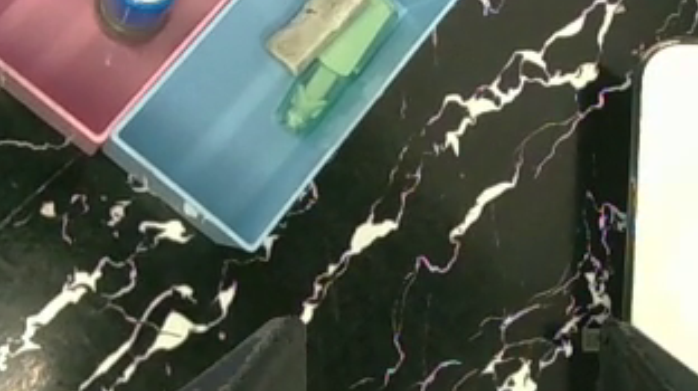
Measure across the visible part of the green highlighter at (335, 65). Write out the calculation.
Real size ≈ 8.3 cm
Endpoints: (286, 127), (388, 2)
Size in pixels = √((388 − 286)² + (127 − 2)²) = 161 px
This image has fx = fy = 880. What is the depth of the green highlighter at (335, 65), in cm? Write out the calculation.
Depth = focal length × real size / size in pixels = 880 × 8.3 / 161 = 45.4 cm
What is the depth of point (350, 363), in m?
0.455
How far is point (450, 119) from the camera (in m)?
0.483
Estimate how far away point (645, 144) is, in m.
0.495
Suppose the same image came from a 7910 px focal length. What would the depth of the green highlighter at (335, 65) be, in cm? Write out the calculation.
Depth = focal length × real size / size in pixels = 7910 × 8.3 / 161 = 407.8 cm
